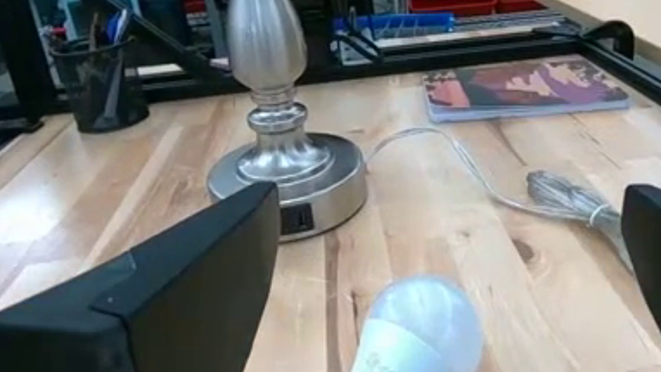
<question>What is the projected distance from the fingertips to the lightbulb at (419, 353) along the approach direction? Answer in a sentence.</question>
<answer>Looking down the gripper's axis, the fingertips are behind the lightbulb at (419, 353) by 9.5cm.</answer>
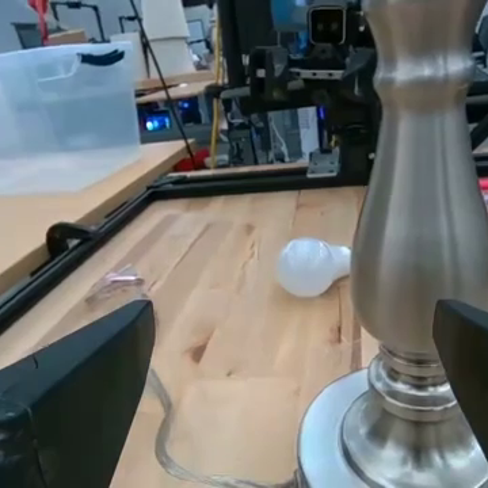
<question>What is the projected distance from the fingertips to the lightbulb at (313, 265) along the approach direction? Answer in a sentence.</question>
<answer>Looking down the gripper's axis, the fingertips are behind the lightbulb at (313, 265) by 28.7cm.</answer>
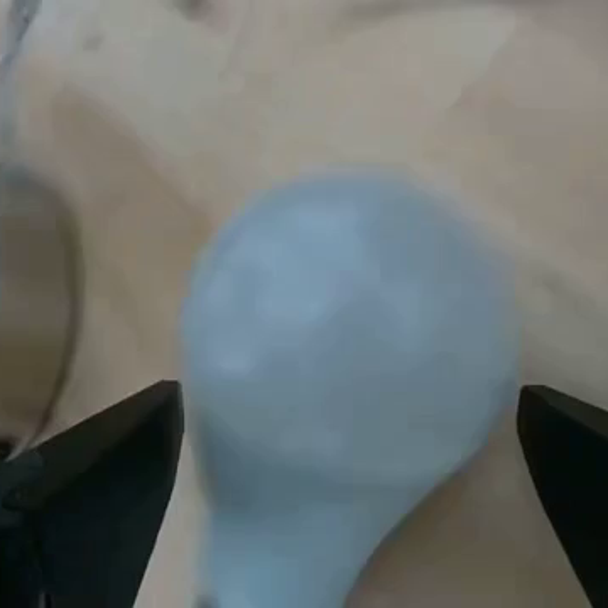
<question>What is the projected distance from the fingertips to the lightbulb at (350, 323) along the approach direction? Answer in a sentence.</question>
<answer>Looking down the gripper's axis, the fingertips are behind the lightbulb at (350, 323) by 2.6cm.</answer>
